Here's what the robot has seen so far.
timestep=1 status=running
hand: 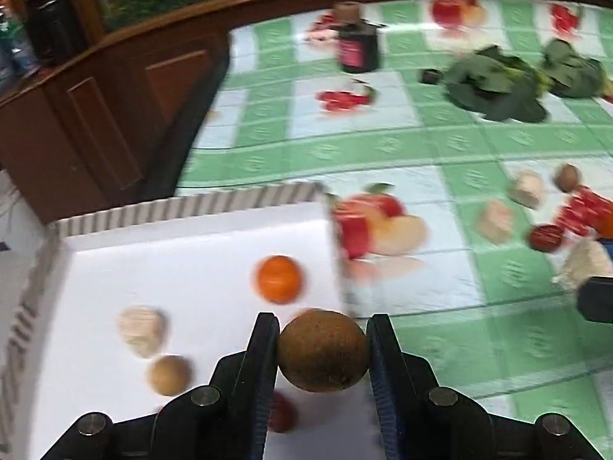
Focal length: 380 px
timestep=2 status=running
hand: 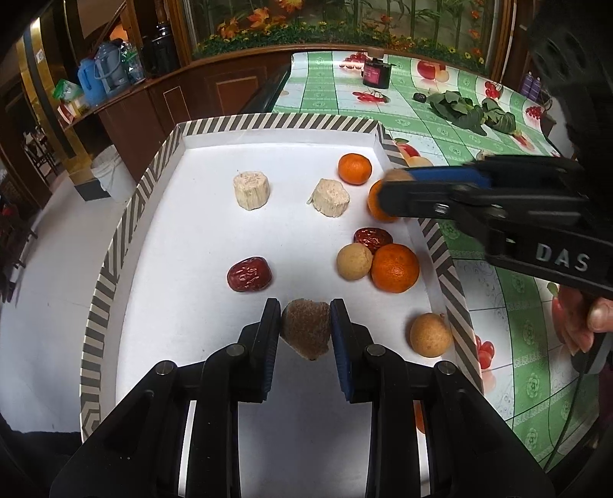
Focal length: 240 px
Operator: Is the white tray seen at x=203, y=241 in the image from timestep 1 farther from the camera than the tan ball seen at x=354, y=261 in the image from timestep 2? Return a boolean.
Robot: true
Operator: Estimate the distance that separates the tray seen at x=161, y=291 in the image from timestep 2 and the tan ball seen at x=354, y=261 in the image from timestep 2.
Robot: 13.5 cm
